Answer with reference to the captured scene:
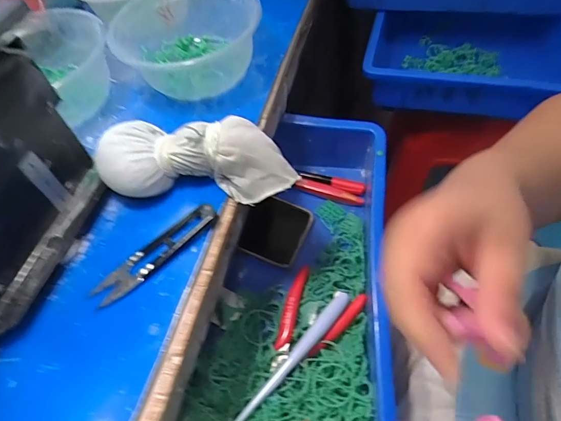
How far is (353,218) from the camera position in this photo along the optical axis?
0.449 m

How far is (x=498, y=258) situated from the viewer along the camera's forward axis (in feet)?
0.591

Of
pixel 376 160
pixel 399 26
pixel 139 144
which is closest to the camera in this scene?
pixel 139 144

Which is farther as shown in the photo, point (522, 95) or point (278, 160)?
point (522, 95)

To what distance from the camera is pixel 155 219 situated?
0.312 metres

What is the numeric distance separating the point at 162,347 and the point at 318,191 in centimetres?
27.3

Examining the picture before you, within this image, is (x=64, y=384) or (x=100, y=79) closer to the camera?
(x=64, y=384)

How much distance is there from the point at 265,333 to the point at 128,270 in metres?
0.162

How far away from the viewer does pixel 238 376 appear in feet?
1.207

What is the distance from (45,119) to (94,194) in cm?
6.3

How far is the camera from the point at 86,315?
27.0 cm

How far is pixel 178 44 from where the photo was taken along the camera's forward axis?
0.387 m

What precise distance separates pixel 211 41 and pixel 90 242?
0.783 ft

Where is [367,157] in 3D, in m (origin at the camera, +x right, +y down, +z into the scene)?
(0.105, -0.064, 0.473)

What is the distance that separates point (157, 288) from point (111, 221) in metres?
0.076

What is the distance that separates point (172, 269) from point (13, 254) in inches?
4.11

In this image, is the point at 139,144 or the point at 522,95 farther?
the point at 522,95

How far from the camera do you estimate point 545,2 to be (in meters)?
0.570

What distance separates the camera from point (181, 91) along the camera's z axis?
369 millimetres

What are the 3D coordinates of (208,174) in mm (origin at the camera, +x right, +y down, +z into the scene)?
(-57, -29, 317)

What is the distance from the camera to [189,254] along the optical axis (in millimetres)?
290

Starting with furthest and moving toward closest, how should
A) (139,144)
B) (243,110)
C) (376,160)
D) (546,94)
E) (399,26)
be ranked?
(399,26)
(546,94)
(376,160)
(243,110)
(139,144)

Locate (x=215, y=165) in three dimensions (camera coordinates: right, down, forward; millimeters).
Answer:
(-50, -35, 305)
